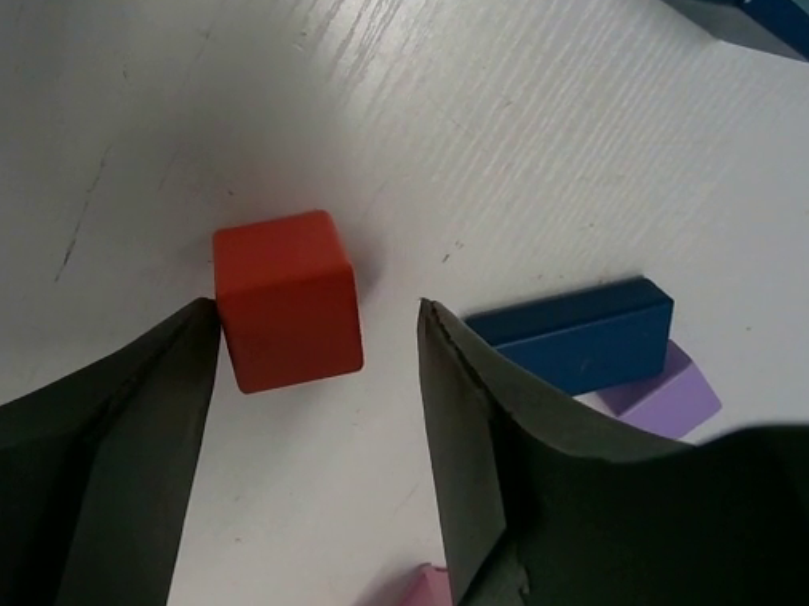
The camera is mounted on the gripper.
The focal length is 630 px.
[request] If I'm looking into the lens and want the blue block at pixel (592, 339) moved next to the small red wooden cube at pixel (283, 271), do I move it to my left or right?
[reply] right
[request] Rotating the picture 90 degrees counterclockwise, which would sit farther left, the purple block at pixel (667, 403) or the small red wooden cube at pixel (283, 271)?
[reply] the small red wooden cube
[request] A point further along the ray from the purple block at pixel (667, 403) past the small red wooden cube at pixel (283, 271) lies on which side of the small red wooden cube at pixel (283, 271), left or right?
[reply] left
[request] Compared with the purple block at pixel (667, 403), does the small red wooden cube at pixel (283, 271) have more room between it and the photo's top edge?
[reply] no
